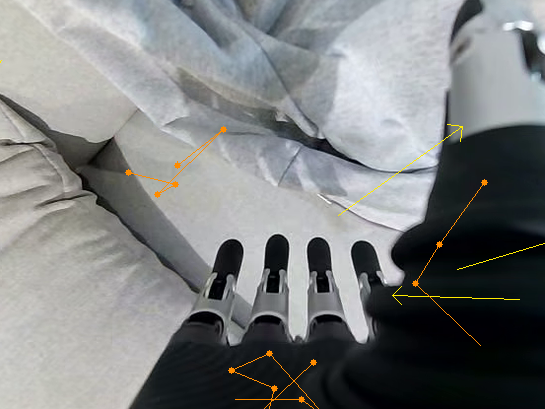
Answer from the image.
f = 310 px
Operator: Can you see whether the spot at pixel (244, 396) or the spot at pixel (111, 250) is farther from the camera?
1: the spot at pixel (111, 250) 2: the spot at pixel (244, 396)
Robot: 1
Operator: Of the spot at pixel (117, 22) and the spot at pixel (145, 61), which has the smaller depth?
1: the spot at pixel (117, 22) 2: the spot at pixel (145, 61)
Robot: 1
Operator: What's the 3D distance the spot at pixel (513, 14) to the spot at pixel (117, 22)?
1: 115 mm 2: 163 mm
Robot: 1
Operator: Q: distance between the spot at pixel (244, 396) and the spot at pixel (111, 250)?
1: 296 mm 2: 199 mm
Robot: 1
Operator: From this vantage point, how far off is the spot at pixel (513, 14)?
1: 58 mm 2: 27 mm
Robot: 1
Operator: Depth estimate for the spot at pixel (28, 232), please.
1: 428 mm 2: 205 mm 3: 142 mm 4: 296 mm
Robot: 4
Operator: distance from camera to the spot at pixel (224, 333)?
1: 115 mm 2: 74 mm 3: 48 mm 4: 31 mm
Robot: 1
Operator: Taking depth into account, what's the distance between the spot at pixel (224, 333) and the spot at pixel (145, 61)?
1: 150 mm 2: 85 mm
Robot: 1
